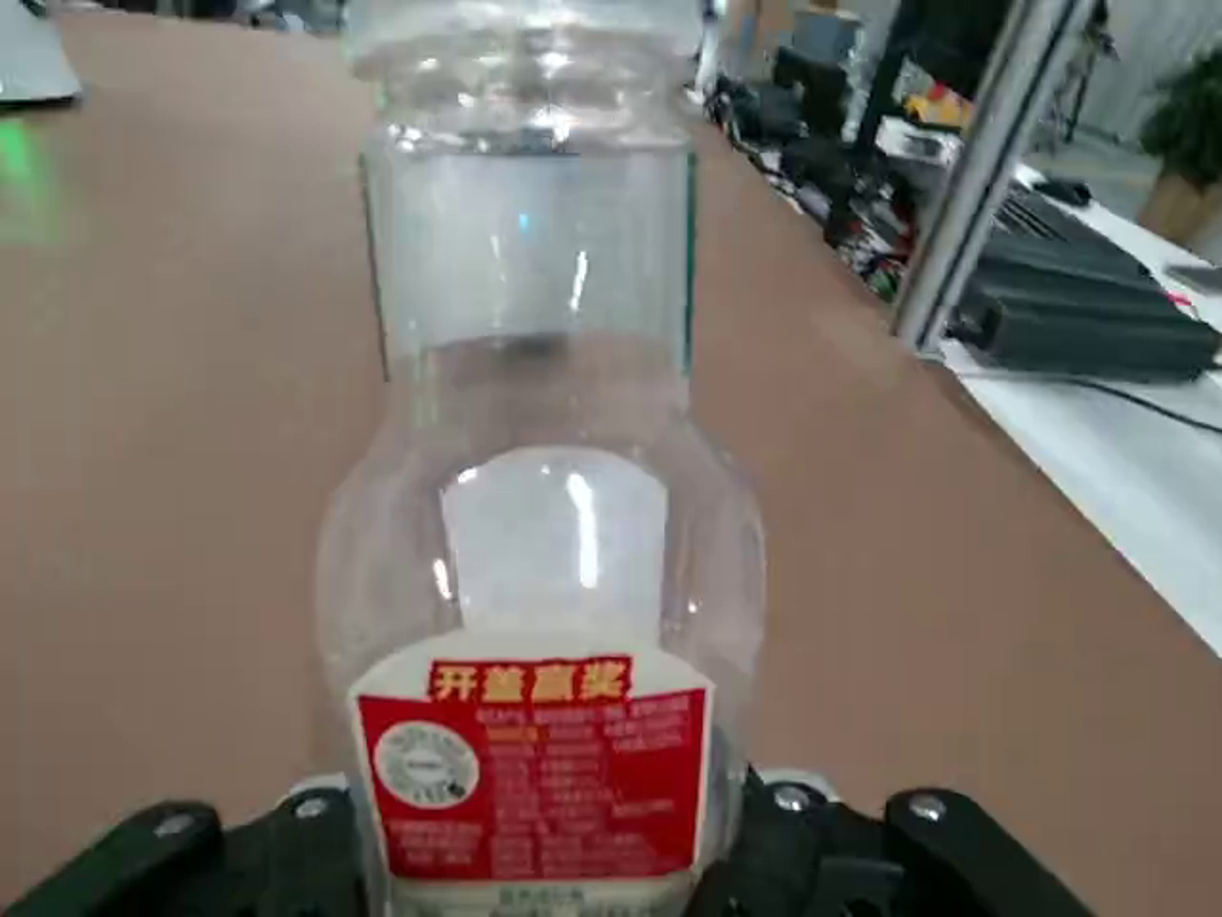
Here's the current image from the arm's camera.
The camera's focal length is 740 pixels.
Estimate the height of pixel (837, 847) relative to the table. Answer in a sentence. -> Relative to the table, the height of pixel (837, 847) is 19.3 centimeters.
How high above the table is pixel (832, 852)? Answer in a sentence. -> Relative to the table, the height of pixel (832, 852) is 19.4 centimeters.
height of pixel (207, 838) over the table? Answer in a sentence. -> Relative to the table, the height of pixel (207, 838) is 18.3 centimeters.
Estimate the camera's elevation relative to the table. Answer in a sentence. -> The camera is 30.1 centimeters above the table.
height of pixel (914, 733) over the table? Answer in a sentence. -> Pixel (914, 733) is 0.0 centimeters above the table.
